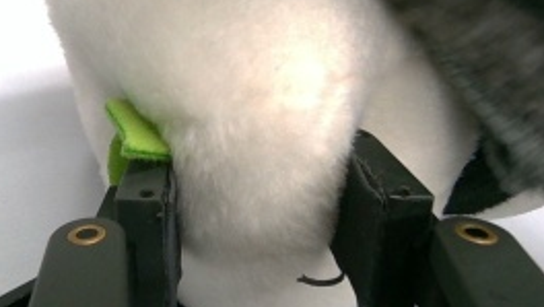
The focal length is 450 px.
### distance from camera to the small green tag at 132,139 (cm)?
8.4 cm

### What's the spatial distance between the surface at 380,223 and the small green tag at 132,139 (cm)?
4.7 cm

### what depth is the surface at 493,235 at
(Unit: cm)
7.4 cm

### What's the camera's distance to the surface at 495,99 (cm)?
11.5 cm

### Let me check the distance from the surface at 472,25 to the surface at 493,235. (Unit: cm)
5.5 cm

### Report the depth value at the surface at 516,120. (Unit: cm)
11.5 cm

